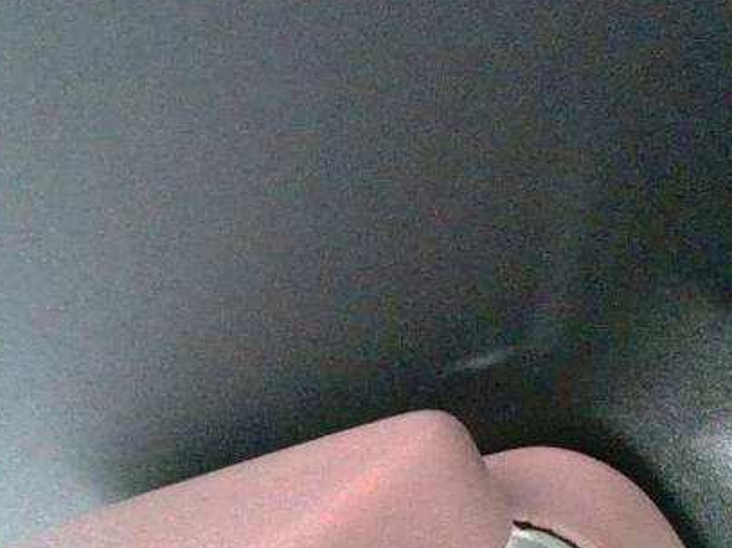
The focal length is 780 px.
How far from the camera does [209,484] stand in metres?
0.135

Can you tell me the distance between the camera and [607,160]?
8.0cm

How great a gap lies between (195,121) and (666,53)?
0.064 meters

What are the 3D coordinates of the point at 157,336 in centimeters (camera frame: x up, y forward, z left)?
(-1.1, 14.3, 3.5)

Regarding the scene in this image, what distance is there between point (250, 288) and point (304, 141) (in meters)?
0.030

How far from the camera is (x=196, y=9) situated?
0.098 m

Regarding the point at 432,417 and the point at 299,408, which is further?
the point at 299,408

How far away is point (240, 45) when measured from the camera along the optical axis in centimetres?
9.7

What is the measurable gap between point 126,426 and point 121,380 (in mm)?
15

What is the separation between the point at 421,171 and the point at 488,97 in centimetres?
1.4

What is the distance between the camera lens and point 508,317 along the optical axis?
0.099 m

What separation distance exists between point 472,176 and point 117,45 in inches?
2.06

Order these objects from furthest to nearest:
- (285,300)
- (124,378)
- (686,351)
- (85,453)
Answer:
1. (85,453)
2. (124,378)
3. (285,300)
4. (686,351)

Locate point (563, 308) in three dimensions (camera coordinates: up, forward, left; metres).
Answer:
(-0.004, 0.093, -0.024)

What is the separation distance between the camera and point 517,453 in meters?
0.101

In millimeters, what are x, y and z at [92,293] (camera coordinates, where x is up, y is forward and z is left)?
(-3, 146, 47)

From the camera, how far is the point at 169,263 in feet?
0.424

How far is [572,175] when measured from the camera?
0.083 meters

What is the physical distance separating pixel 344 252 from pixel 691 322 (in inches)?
1.83

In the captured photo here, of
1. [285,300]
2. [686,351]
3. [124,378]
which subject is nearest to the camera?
[686,351]

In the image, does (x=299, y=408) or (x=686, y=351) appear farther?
(x=299, y=408)

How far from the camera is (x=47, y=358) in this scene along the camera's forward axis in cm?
16.9
